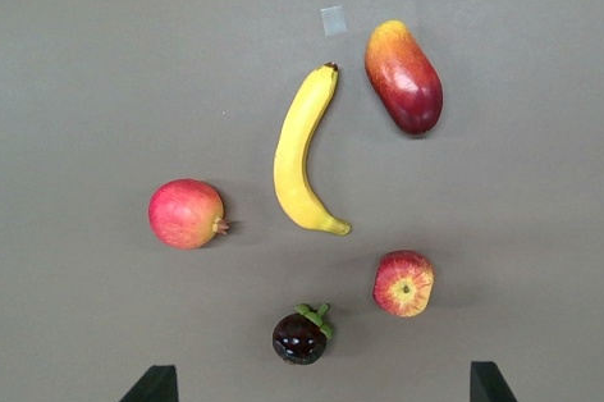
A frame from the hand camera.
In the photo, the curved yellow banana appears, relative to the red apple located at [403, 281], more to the left.
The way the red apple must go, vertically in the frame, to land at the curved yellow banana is up.
